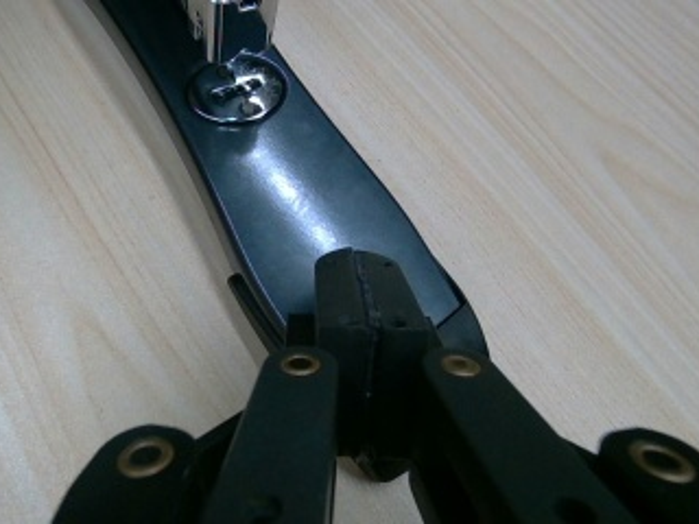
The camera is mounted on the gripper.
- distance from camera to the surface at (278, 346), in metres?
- 0.112 m
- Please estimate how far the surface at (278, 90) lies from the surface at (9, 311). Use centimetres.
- 9.1 cm
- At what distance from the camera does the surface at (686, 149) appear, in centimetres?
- 19.4 cm
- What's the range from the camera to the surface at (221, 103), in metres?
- 0.126 m
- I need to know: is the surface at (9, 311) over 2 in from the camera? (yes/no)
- yes
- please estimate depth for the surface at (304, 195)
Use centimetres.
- 12.4 cm
